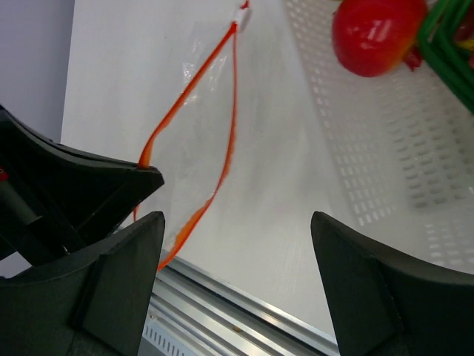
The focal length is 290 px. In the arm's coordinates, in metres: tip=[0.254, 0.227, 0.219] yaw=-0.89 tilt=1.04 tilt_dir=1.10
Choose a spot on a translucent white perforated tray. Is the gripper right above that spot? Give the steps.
Translucent white perforated tray: at (385, 147)
Where the gripper would land: (345, 203)
Error right in the picture ≈ 0.042 m
Error up in the picture ≈ 0.057 m
Picture right, in the arm's axes = (cos(yaw), sin(yaw)) = (cos(-0.89), sin(-0.89)) = (0.629, -0.777)
Picture up, in the arm's axes = (-sin(yaw), cos(yaw)) = (0.777, 0.629)
Move = error right × picture right + error up × picture up = 0.042 × (0.629, -0.777) + 0.057 × (0.777, 0.629) = (0.071, 0.003) m
Goal = tip + move = (0.254, 0.227) + (0.071, 0.003) = (0.325, 0.230) m
Length of the move = √(0.071² + 0.003²) = 0.071 m
Lined up (within 0.02 m)? 0.071 ≥ 0.02, so no
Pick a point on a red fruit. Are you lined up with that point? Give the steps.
Red fruit: at (374, 37)
Where the gripper would land: (345, 203)
Error right in the picture ≈ 0.046 m
Error up in the picture ≈ 0.139 m
Picture right, in the arm's axes = (cos(yaw), sin(yaw)) = (cos(-0.89), sin(-0.89)) = (0.629, -0.777)
Picture up, in the arm's axes = (-sin(yaw), cos(yaw)) = (0.777, 0.629)
Move = error right × picture right + error up × picture up = 0.046 × (0.629, -0.777) + 0.139 × (0.777, 0.629) = (0.137, 0.052) m
Goal = tip + move = (0.254, 0.227) + (0.137, 0.052) = (0.391, 0.279) m
Length of the move = √(0.137² + 0.052²) = 0.147 m
Lined up (within 0.02 m)? 0.147 ≥ 0.02, so no
